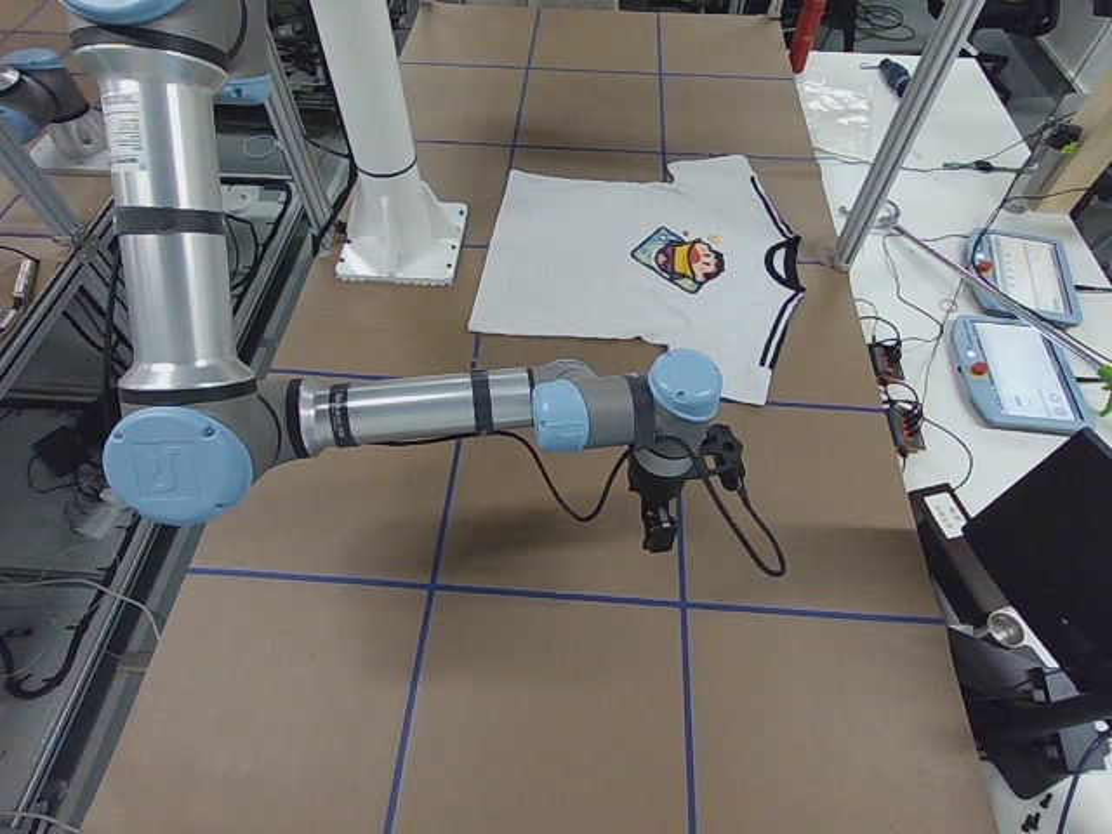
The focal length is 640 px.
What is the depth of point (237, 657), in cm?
96.2
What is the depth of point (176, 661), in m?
0.959
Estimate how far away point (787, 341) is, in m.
1.327
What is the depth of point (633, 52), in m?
2.019
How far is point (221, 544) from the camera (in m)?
1.062
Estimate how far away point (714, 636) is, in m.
0.981
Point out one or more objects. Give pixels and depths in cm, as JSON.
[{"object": "aluminium frame post", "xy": [954, 30], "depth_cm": 101.2}, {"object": "red cylinder object", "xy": [807, 28], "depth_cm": 202.1}, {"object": "black power strip plugs", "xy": [906, 423], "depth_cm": 129.2}, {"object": "black monitor on stand", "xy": [1032, 675], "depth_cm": 99.5}, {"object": "clear plastic bag", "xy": [845, 119], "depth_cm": 197.1}]
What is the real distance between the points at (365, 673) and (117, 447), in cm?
54.5
